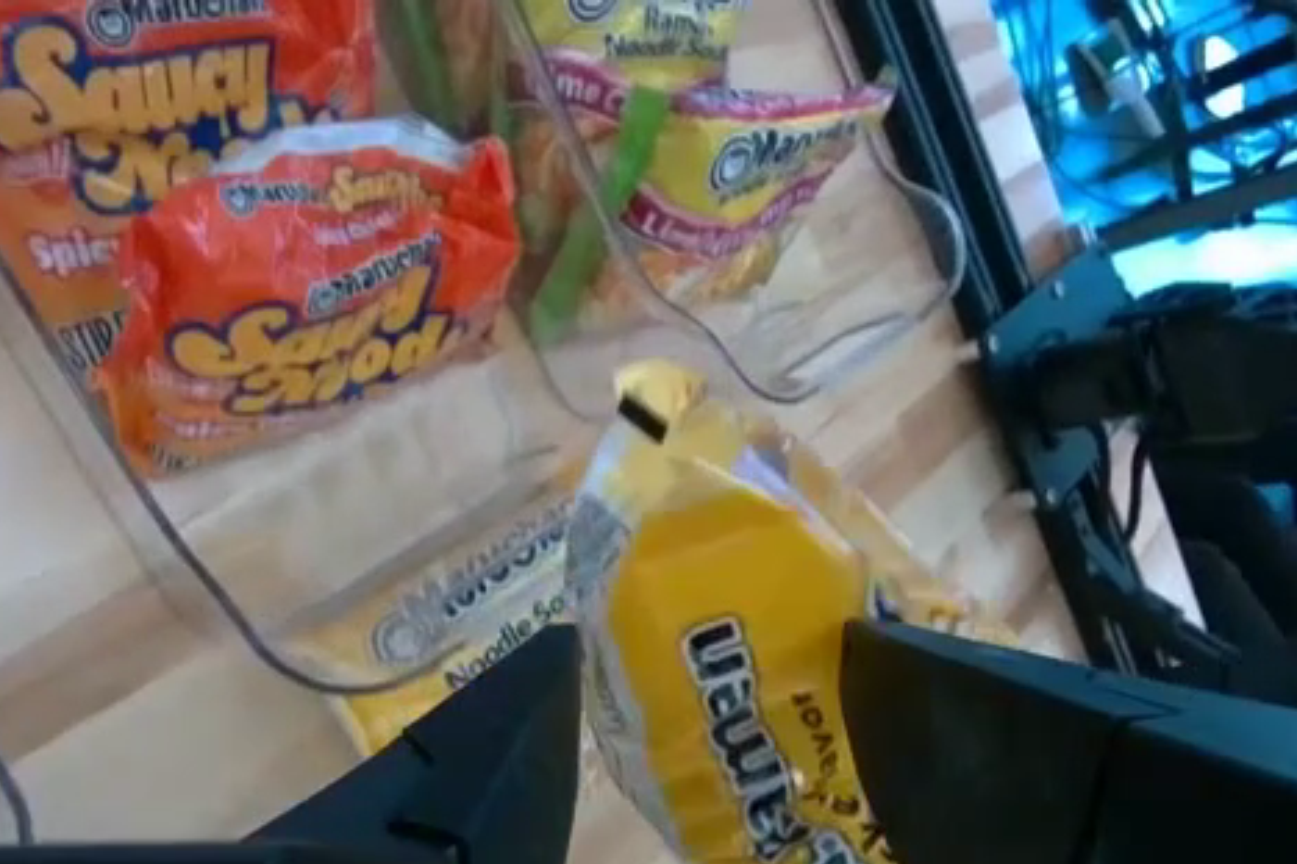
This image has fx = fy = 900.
Which of the orange packet at (320, 262) or the yellow packet at (734, 554) sits with a smaller gap to the image's upper border?

the orange packet

Cropping slivers off the image's upper edge, which object is lost sooner, the orange packet at (320, 262) or the yellow packet at (734, 554)?

the orange packet

If someone named the wrong side of the yellow packet at (734, 554) for the orange packet at (320, 262) from the camera's view, which side would a correction say: left or right?

left

On a mirror-reversed display of this view, which side of the yellow packet at (734, 554) would the orange packet at (320, 262) show up on, left or right?

right

